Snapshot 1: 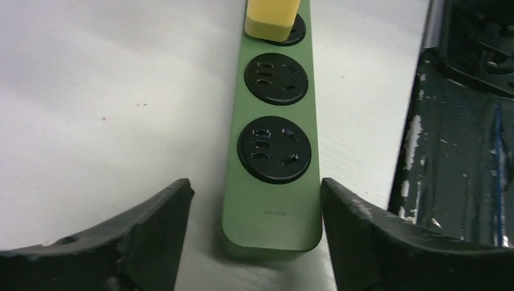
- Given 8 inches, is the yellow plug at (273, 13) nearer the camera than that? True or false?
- True
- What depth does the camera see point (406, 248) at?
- Roughly 2.5 inches.
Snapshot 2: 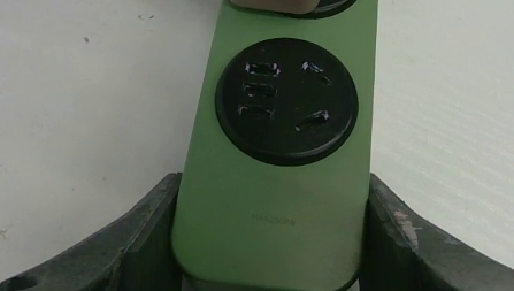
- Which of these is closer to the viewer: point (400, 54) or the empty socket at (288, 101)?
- The empty socket at (288, 101), by the look of it.
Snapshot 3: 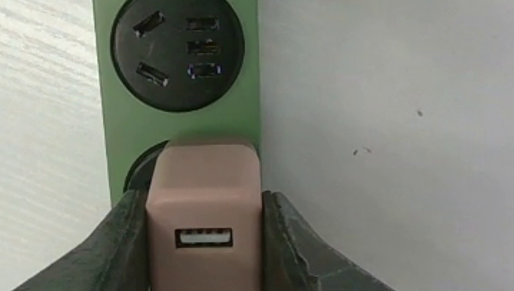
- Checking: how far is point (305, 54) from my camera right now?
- About 8.0 inches.
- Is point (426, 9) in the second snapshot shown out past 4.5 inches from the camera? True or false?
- True
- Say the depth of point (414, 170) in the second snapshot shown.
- It's about 6.3 inches away.
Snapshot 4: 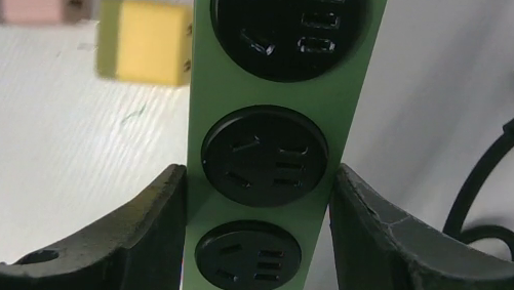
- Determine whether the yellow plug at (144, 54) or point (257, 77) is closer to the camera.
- Point (257, 77) is closer to the camera.
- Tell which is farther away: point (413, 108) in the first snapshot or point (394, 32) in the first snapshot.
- It's point (394, 32) in the first snapshot.
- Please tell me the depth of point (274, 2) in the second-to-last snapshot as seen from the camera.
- It's 7.8 inches away.
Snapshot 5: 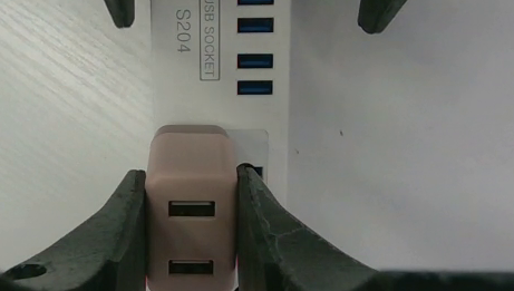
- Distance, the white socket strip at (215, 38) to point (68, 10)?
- Estimated: 2.8 inches.
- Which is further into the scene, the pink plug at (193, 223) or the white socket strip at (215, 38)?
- I'd go with the white socket strip.
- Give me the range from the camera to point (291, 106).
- 8.3 inches or so.
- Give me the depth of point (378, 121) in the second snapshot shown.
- Roughly 6.5 inches.
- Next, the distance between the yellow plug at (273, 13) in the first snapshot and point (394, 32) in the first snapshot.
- That's roughly 5.7 inches.
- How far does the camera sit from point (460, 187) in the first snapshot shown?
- 7.0 inches from the camera.
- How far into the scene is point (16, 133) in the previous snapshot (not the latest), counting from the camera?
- 10.5 inches.
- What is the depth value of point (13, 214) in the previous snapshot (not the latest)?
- Point (13, 214) in the previous snapshot (not the latest) sits about 11.0 inches away.
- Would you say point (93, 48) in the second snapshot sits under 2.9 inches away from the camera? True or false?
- False
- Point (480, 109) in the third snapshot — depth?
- Looks like 8.2 inches.
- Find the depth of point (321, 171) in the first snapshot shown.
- Its depth is about 6.7 inches.
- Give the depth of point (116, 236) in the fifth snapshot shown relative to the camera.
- Maybe 3.5 inches.
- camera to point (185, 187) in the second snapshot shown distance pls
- I'd say 4.7 inches.
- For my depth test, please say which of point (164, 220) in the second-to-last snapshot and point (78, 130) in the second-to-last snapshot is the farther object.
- Point (78, 130) in the second-to-last snapshot is further away.
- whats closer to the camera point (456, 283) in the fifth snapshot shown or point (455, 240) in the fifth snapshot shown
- That would be point (456, 283) in the fifth snapshot shown.
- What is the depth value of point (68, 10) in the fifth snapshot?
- Estimated at 7.5 inches.
